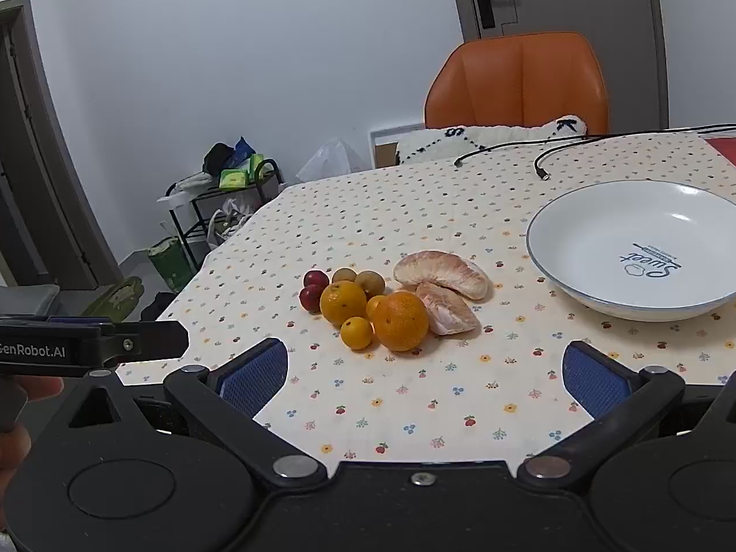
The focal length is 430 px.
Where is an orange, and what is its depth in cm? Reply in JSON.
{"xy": [399, 318], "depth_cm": 29.6}
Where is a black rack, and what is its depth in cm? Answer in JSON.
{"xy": [197, 232], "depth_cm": 207.9}
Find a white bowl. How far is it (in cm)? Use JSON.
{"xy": [636, 250], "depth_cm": 34.7}
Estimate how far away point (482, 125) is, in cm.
105.7
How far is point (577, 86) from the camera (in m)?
0.883
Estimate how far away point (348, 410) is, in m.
0.268
